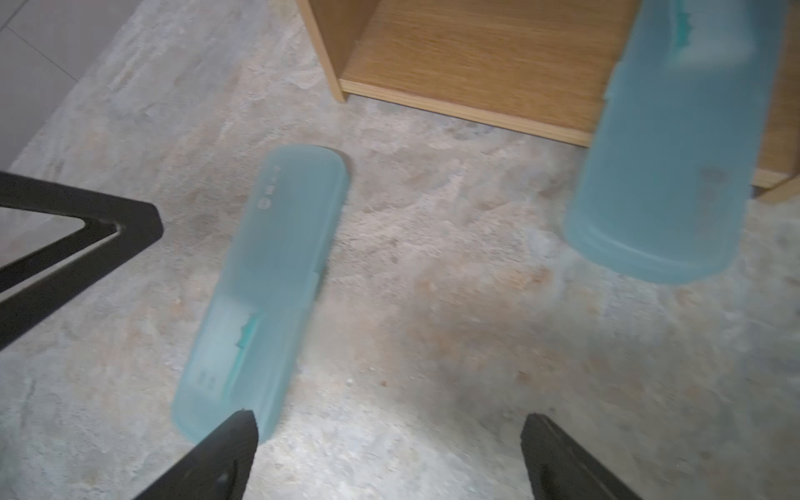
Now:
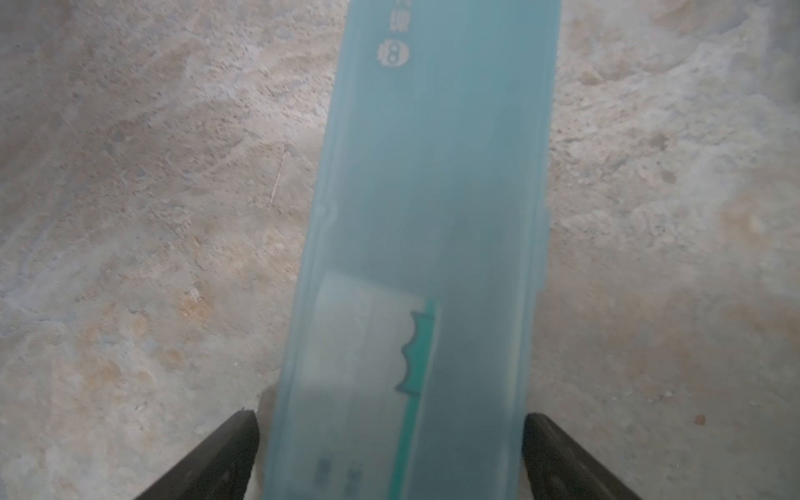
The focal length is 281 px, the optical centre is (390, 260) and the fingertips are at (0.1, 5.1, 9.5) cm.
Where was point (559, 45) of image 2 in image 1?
[353, 192]
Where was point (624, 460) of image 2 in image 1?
[344, 399]
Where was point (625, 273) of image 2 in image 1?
[364, 306]
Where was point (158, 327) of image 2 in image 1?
[161, 314]
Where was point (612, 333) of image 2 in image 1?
[351, 335]
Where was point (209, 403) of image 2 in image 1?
[173, 351]
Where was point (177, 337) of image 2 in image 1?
[167, 320]
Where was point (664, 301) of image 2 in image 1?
[379, 321]
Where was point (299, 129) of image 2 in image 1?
[236, 229]
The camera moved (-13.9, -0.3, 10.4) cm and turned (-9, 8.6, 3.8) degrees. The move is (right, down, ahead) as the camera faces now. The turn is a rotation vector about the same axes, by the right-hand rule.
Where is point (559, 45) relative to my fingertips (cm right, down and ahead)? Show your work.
Match in image 1: (353, 192)
Lens distortion: small
Without the rotation = (353, 192) rotated by (9, -8.6, -3.8) degrees = (299, 144)
Disparity in x = 299 - 559 = -260 px
Pixels from centre = 299 - 390 = -91 px
Depth = (focal length × move right - pixels from centre × move ahead) / disparity = (281 × (-13.9) - (-91) × 10.4) / (-260) = (-3905.9 - (-946.4)) / (-260) = -2959.5 / (-260) = 11.4 cm
Right of the camera ≈ 6.9 cm
Down from the camera ≈ -8.2 cm
From the fingertips = (right, down, depth) - fingertips = (6.9, -8.2, 11.4) - (0.1, 5.1, 9.5) = (6.8, -13.3, 1.9) cm
Would closing now pinch that exact spot? no
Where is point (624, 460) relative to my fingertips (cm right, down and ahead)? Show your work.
Match in image 1: (344, 399)
Lens distortion: small
Without the rotation = (344, 399) rotated by (9, -8.6, -3.8) degrees = (311, 355)
Disparity in x = 311 - 624 = -313 px
Pixels from centre = 311 - 390 = -79 px
Depth = (focal length × move right - pixels from centre × move ahead) / disparity = (281 × (-13.9) - (-79) × 10.4) / (-313) = (-3905.9 - (-821.6)) / (-313) = -3084.3 / (-313) = 9.9 cm
Right of the camera ≈ 8.3 cm
Down from the camera ≈ 6.6 cm
From the fingertips = (right, down, depth) - fingertips = (8.3, 6.6, 9.9) - (0.1, 5.1, 9.5) = (8.2, 1.5, 0.4) cm
Would closing now pinch that exact spot? no
